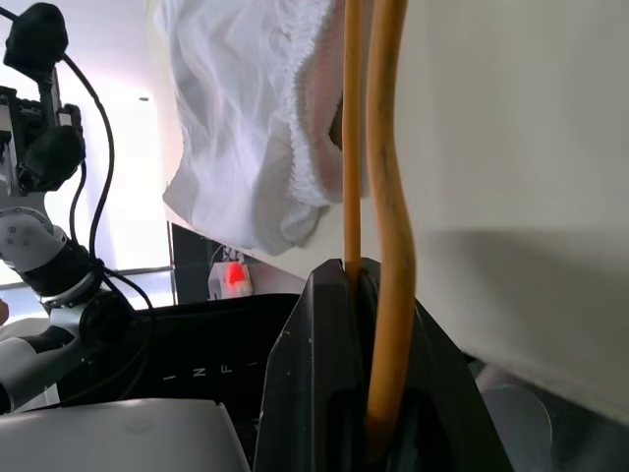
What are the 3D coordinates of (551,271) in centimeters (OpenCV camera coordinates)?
(5.9, 0.9, 9.3)

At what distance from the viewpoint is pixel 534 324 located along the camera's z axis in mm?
98

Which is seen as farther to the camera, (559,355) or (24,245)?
(24,245)

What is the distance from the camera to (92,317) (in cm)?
39.0

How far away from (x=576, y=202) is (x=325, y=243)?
12.4 centimetres

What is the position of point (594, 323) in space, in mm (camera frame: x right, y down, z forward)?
(64, 20, 86)

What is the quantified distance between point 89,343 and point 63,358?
26mm

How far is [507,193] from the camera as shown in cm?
10.1

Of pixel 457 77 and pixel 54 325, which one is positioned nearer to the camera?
pixel 457 77

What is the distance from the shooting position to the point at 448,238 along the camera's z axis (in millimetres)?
120

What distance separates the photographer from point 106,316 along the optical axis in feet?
1.305

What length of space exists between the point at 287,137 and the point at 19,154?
0.251 m

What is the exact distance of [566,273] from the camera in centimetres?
9.0

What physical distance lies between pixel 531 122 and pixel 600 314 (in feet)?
0.154

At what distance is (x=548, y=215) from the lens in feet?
0.304

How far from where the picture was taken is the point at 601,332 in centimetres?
8.5

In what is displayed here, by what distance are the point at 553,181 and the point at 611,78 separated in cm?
2.3

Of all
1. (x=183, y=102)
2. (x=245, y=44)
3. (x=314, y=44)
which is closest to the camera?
(x=314, y=44)

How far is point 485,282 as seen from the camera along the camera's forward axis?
110 mm

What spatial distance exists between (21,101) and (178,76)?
125 mm

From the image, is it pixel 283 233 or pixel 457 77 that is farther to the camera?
pixel 283 233

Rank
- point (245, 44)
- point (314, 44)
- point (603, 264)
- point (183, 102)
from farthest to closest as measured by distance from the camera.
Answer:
point (183, 102) → point (245, 44) → point (314, 44) → point (603, 264)

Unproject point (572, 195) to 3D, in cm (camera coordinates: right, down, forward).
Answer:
(6.0, -0.9, 8.8)
